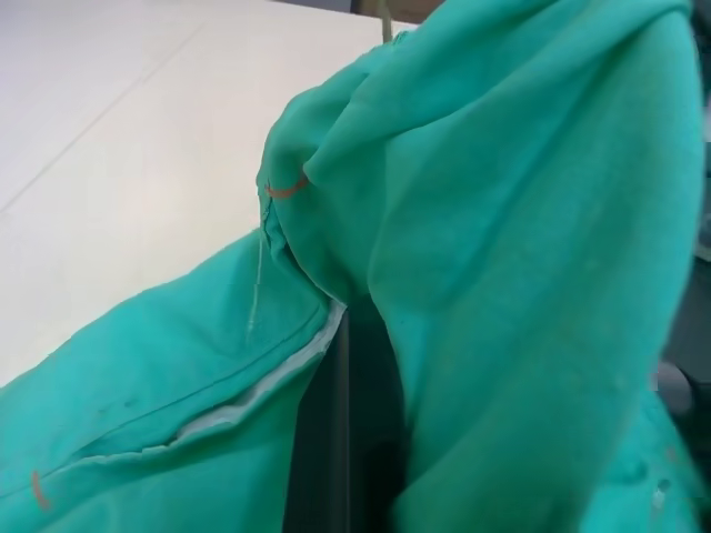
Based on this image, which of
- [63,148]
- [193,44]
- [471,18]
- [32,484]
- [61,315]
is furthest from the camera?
[193,44]

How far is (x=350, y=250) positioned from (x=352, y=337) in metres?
0.026

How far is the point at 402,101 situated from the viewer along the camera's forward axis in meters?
0.070

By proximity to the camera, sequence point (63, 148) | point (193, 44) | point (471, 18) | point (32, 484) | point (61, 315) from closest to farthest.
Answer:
point (471, 18) < point (32, 484) < point (61, 315) < point (63, 148) < point (193, 44)

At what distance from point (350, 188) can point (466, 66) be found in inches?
1.14

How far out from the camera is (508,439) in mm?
67

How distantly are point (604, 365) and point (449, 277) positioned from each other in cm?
2.7

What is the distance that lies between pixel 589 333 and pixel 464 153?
0.114 ft

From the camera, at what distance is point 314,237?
0.095 metres

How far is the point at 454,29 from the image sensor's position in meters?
0.065

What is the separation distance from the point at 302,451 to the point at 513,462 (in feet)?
0.105

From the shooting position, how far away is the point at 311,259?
96 mm

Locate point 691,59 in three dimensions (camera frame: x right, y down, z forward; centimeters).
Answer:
(5.1, -3.2, 6.6)

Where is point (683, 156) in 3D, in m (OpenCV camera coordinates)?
(0.051, -0.018, 0.066)

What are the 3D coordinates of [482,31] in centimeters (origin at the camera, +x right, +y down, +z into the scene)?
(1.9, -3.6, 6.5)

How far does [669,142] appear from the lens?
0.067 meters

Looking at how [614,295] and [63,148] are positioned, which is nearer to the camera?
[614,295]

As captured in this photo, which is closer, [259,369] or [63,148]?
[259,369]

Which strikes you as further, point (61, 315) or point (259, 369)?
point (61, 315)

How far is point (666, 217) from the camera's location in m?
0.067

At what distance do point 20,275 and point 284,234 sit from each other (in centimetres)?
22.5

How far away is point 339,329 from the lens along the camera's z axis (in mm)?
73

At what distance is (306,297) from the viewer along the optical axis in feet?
0.347
